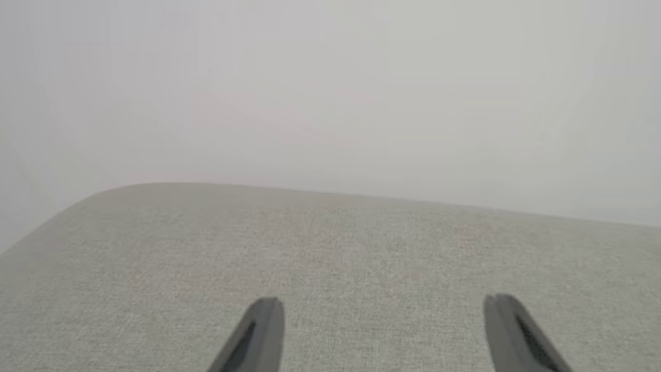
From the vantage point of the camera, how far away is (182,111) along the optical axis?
67.5 cm

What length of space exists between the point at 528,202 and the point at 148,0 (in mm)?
531

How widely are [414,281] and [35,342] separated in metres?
0.25

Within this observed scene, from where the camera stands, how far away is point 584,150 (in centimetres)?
64.0

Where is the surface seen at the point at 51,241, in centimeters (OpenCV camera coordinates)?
(-23.3, 4.7, 44.7)

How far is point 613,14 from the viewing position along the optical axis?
1.870ft

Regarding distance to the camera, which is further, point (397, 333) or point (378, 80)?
point (378, 80)

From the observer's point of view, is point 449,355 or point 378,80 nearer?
point 449,355

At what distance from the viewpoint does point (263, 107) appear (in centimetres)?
66.1

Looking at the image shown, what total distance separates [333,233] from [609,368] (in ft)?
0.78

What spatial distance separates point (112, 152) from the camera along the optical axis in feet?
2.32

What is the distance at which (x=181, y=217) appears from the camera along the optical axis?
18.58 inches

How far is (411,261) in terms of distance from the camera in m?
0.39

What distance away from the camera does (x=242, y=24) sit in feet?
2.04

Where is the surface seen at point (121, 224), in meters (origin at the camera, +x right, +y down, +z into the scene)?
(-0.183, 0.035, 0.466)

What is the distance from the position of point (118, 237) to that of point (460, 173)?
422 mm

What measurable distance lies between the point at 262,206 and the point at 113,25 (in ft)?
1.03

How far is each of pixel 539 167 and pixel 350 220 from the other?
328mm

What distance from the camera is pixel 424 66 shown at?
61.8cm

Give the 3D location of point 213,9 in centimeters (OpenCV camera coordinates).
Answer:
(-13.2, -20.1, 61.6)

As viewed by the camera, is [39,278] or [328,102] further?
[328,102]
